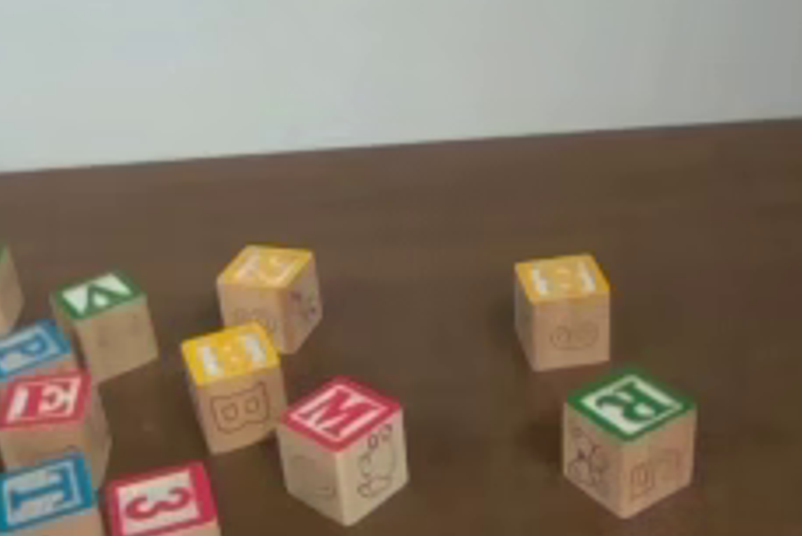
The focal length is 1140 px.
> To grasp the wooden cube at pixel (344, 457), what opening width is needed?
1.8 in
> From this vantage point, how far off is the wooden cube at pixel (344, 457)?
13.9 in
